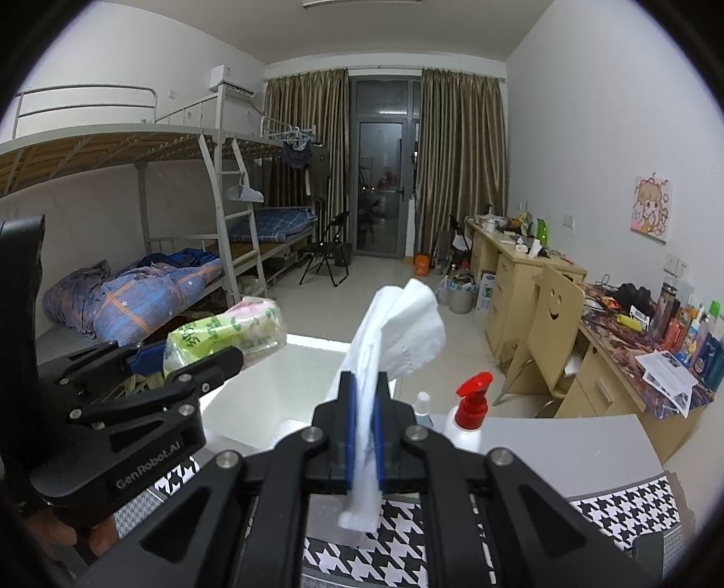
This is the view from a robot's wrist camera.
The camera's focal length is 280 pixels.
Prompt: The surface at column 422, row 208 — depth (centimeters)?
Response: 330 cm

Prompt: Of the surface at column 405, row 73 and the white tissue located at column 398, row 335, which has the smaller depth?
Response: the white tissue located at column 398, row 335

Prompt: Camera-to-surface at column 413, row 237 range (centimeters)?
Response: 364 cm

